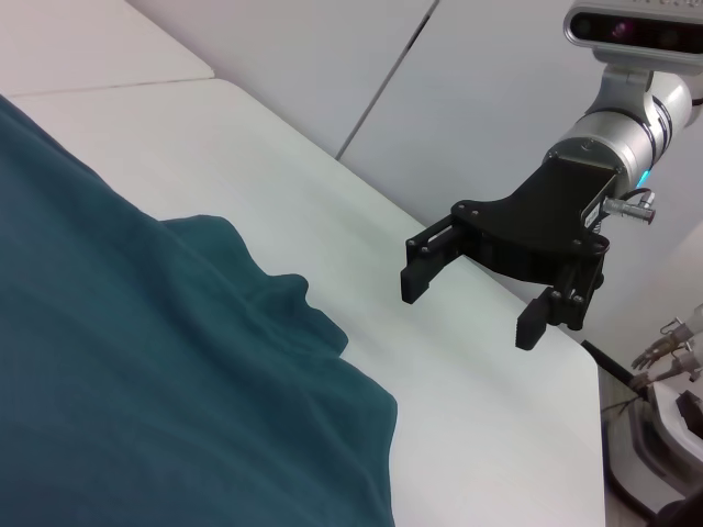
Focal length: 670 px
> Work out whether the spot at (x=602, y=307) or the spot at (x=411, y=467) is the more distant one.
The spot at (x=602, y=307) is the more distant one.
> Range to the spot at (x=167, y=172)?
Around 0.591 m.
> Guess how far the spot at (x=225, y=389) is from the lens.
Its depth is about 0.413 m.
> does the spot at (x=331, y=272) sit closer to the lens than the spot at (x=336, y=102) does
Reply YES or NO.
YES
> Depth of the spot at (x=467, y=401) from the viewer?
That's 0.566 m.
